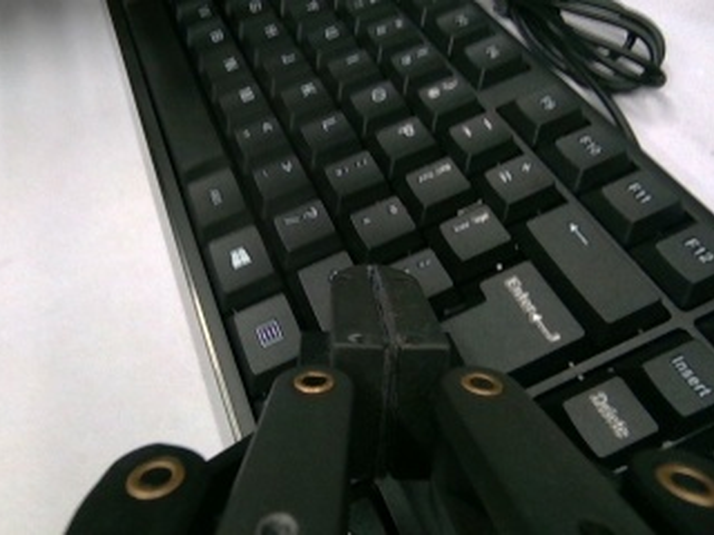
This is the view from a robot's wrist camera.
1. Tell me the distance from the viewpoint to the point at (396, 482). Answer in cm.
8.6 centimetres from the camera.
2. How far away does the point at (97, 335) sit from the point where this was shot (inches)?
I'd say 5.5 inches.
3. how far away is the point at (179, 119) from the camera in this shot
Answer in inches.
6.3 inches or so.
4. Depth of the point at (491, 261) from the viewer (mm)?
The depth is 124 millimetres.
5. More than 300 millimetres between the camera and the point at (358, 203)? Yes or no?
No
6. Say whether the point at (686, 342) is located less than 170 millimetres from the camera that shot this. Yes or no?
Yes
